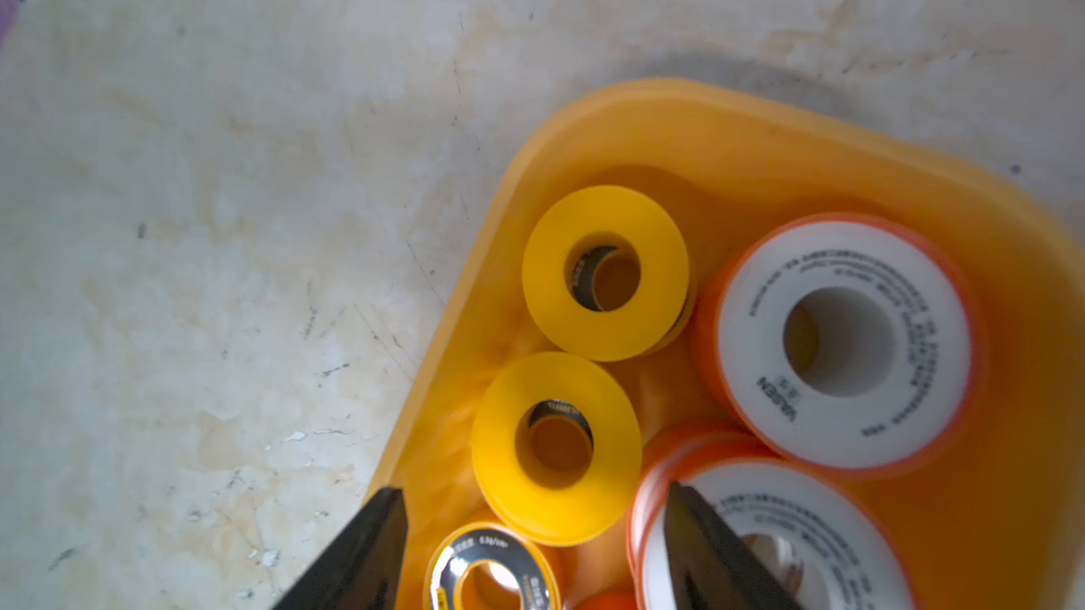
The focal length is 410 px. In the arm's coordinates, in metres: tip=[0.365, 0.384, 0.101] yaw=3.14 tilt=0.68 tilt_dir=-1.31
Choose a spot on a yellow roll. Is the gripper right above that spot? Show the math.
Yellow roll: pixel (555, 412)
Spot straight below the gripper: (548, 463)
Error right in the image ≈ 0.002 m
Error up in the image ≈ 0.016 m
Image right, in the arm's axes = (cos(yaw), sin(yaw)) = (cos(3.14), sin(3.14)) = (-1.000, 0.002)
Image up, in the arm's axes = (-sin(yaw), cos(yaw)) = (-0.002, -1.000)
Move = error right × image right + error up × image up = 0.002 × (-1.000, 0.002) + 0.016 × (-0.002, -1.000) = (-0.002, -0.016) m
Goal = tip + move = (0.365, 0.384) + (-0.002, -0.016) = (0.363, 0.368) m
Length of the move = √((-0.002)² + (-0.016)²) = 0.016 m
Lined up (within 0.02 m)? 0.016 < 0.02, so yes
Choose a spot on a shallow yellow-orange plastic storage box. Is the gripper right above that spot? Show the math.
Shallow yellow-orange plastic storage box: pixel (740, 162)
Spot straight below the gripper: (548, 463)
Error right in the image ≈ 0.067 m
Error up in the image ≈ 0.094 m
Image right, in the arm's axes = (cos(yaw), sin(yaw)) = (cos(3.14), sin(3.14)) = (-1.000, 0.002)
Image up, in the arm's axes = (-sin(yaw), cos(yaw)) = (-0.002, -1.000)
Move = error right × image right + error up × image up = 0.067 × (-1.000, 0.002) + 0.094 × (-0.002, -1.000) = (-0.067, -0.094) m
Goal = tip + move = (0.365, 0.384) + (-0.067, -0.094) = (0.298, 0.290) m
Length of the move = √((-0.067)² + (-0.094)²) = 0.115 m
Lined up (within 0.02 m)? 0.115 ≥ 0.02, so no
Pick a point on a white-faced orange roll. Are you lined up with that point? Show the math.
White-faced orange roll: pixel (837, 344)
Spot straight below the gripper: (548, 463)
Error right in the image ≈ 0.101 m
Error up in the image ≈ 0.038 m
Image right, in the arm's axes = (cos(yaw), sin(yaw)) = (cos(3.14), sin(3.14)) = (-1.000, 0.002)
Image up, in the arm's axes = (-sin(yaw), cos(yaw)) = (-0.002, -1.000)
Move = error right × image right + error up × image up = 0.101 × (-1.000, 0.002) + 0.038 × (-0.002, -1.000) = (-0.101, -0.038) m
Goal = tip + move = (0.365, 0.384) + (-0.101, -0.038) = (0.264, 0.346) m
Length of the move = √((-0.101)² + (-0.038)²) = 0.108 m
Lined up (within 0.02 m)? 0.108 ≥ 0.02, so no
